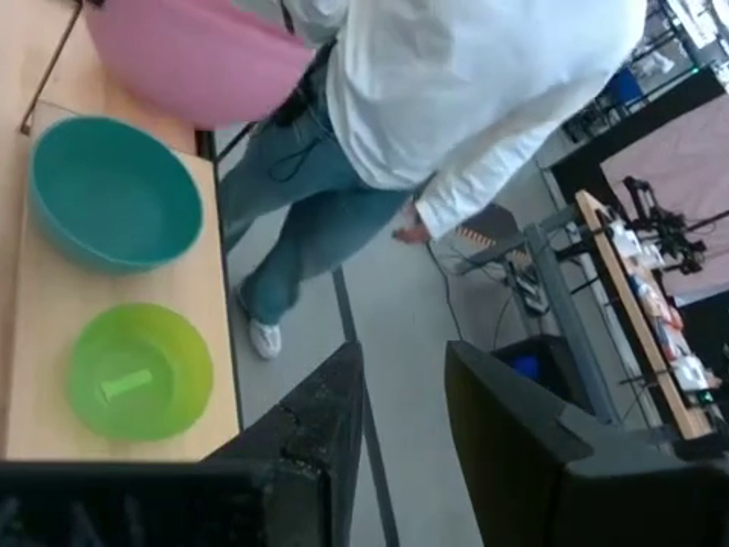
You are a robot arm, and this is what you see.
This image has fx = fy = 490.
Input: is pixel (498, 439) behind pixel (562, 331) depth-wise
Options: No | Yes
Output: No
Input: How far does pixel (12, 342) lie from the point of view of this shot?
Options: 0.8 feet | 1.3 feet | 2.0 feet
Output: 1.3 feet
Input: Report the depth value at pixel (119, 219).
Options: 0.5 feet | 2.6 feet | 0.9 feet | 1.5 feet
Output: 1.5 feet
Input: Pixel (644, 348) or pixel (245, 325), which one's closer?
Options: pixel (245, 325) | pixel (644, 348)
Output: pixel (245, 325)
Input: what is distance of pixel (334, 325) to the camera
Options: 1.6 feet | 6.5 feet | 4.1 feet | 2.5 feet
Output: 6.5 feet
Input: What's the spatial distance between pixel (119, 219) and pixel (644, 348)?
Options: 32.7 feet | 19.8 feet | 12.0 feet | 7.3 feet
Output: 7.3 feet
